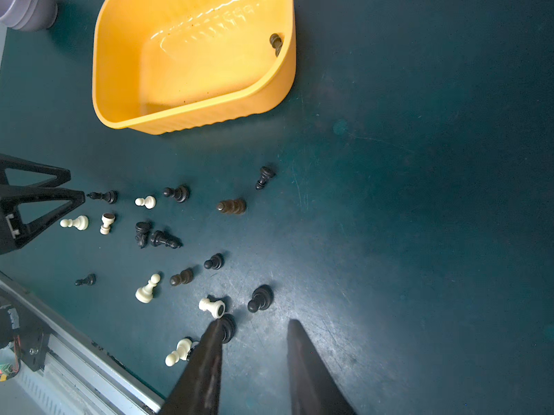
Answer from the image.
Prompt: How far should you strafe to line up with the dark pawn seen at (262, 296) (centimeters)?
Response: right 1.5cm

Prompt: How distant is the cream-white pawn seen at (179, 355) from the gripper fingertips (centimeters)?
Response: 21.9cm

Prompt: Follow the gripper's pointing line: does it get within 1cm of the small brown pawn seen at (227, 206)? Return a boolean.
Response: false

Prompt: Report the distance the small brown pawn seen at (227, 206) lies ahead of the fingertips along the gripper's heading. [centimeters]
Response: 14.9cm

